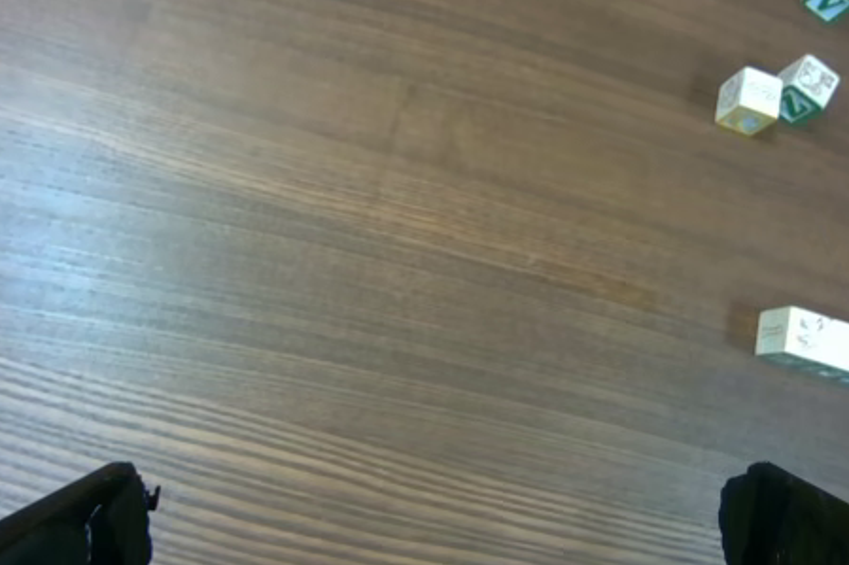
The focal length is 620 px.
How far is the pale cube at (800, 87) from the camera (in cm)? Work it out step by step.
Actual size ~ 3.9 cm
Endpoints: (783, 70), (823, 110)
Size in the image = sqrt((823 - 783)**2 + (110 - 70)**2) = 57 px
Distance = focal length * actual size / size in the image = 620 * 3.9 / 57 = 42.4 cm
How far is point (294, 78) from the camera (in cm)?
37.9
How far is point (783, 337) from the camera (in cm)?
38.0
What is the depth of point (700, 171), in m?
0.42
